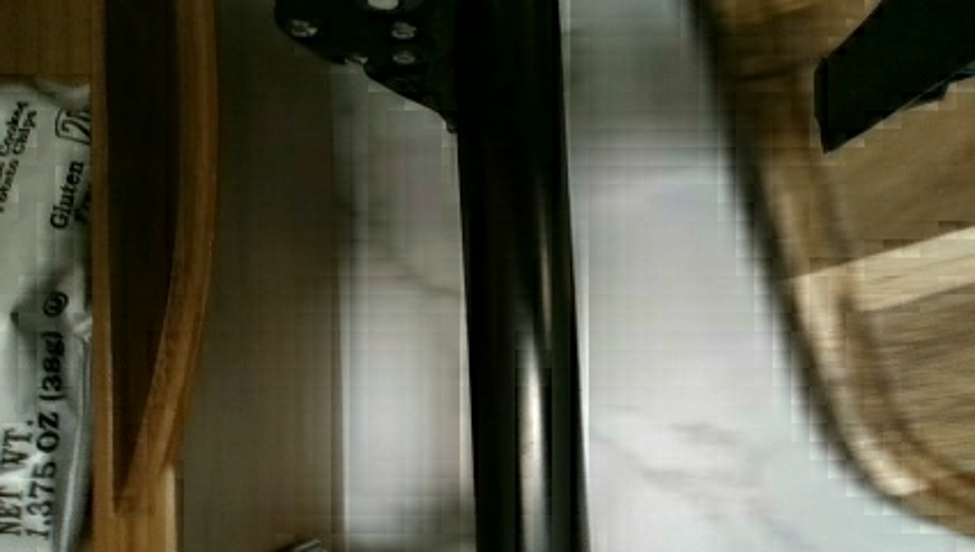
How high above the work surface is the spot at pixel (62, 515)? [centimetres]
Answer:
9 centimetres
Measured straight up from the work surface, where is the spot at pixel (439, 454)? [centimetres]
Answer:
0 centimetres
